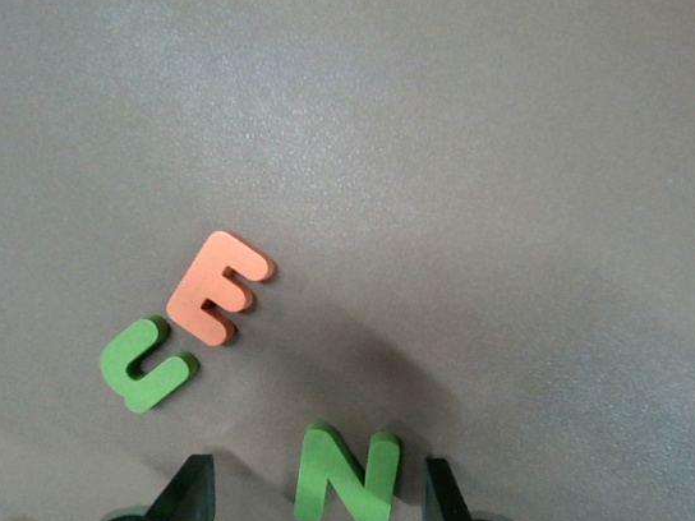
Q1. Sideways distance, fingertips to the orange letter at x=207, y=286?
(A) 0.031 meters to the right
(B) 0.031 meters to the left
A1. (B)

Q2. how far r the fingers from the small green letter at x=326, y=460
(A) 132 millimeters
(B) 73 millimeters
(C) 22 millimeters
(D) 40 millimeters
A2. (C)

